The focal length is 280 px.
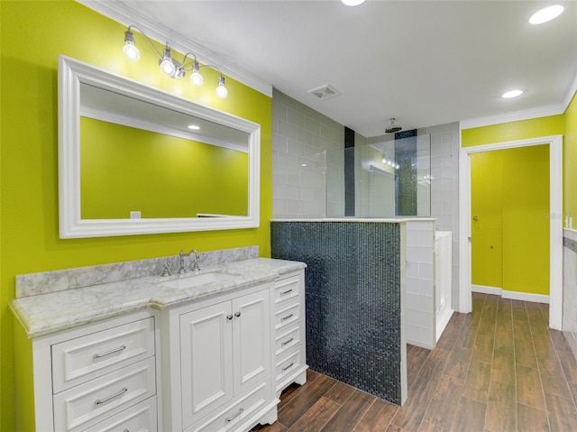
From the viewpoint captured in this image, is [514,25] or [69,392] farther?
[514,25]

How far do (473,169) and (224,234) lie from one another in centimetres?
431

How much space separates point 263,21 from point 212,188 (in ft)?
3.74

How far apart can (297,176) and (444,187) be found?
81.1 inches

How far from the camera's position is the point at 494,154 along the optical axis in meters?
4.32

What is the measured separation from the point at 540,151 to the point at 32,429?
18.4ft

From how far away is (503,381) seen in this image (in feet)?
6.76

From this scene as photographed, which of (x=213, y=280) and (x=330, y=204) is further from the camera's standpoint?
(x=330, y=204)

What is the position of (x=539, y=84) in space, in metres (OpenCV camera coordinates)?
(2.27, -1.19, 2.49)

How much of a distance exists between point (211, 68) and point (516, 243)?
4690 millimetres

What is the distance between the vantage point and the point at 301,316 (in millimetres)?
2096

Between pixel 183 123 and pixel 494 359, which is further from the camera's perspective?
pixel 494 359

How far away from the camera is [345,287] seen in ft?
6.68

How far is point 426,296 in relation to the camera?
2.56 metres

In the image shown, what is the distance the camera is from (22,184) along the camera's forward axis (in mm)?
1270

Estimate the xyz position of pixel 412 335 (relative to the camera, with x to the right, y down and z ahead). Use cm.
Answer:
(120, 116, 267)

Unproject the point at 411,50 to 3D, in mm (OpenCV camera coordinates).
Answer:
(884, -1185, 1979)

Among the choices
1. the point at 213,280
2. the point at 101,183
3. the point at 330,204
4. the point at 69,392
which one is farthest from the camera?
the point at 330,204

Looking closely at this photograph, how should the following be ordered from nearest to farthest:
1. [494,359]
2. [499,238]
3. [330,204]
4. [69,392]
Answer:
[69,392], [494,359], [330,204], [499,238]

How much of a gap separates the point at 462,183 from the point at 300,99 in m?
2.28

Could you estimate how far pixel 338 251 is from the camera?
6.77 ft

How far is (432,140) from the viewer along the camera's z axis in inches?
147

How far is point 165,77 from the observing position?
1782 mm
